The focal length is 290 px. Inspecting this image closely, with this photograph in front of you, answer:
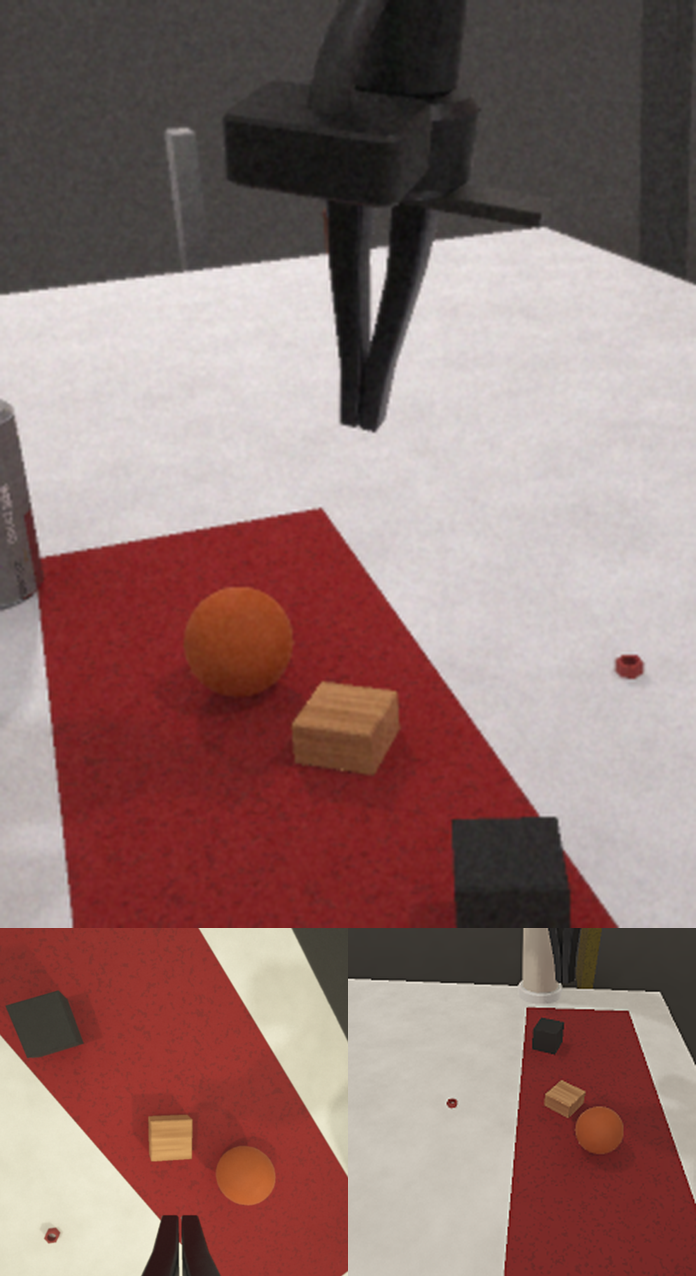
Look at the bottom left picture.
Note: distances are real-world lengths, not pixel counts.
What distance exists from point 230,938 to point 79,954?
0.139 metres

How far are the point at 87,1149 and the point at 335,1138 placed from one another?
0.896ft

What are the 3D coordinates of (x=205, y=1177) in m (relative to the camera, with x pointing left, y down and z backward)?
(-0.034, 0.082, -0.311)

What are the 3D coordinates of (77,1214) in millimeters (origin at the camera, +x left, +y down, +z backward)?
(99, 116, -293)

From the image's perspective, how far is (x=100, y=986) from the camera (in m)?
0.260

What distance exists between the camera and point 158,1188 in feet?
0.995

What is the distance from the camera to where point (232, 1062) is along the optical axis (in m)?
0.294

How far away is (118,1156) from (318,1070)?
0.231 meters

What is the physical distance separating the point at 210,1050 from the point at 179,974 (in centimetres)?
7.7

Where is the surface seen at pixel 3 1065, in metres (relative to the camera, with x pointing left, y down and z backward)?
(0.153, -0.033, -0.257)

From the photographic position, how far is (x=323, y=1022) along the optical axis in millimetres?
305

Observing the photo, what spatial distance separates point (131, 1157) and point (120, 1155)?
12 mm

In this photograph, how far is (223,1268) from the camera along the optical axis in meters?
0.335

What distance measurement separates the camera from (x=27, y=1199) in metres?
0.281

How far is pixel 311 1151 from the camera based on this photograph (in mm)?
329

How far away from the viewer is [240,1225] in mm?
329

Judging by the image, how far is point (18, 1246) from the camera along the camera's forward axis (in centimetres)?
28.8

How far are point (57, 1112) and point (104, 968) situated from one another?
139 millimetres
